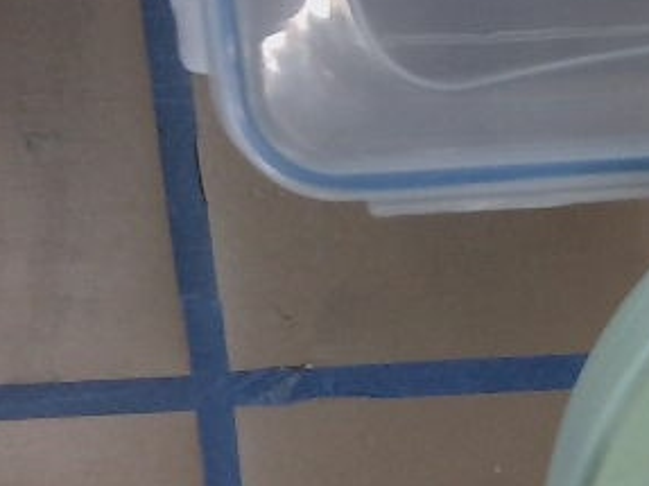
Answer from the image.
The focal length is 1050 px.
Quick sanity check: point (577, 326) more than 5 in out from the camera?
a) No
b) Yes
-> b
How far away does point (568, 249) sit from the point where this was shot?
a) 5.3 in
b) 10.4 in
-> b
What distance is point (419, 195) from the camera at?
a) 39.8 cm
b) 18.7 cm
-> b
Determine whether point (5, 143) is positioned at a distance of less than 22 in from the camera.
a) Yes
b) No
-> a
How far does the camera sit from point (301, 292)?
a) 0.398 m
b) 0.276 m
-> b
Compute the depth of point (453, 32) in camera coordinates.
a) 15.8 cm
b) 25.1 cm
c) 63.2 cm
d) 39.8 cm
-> b
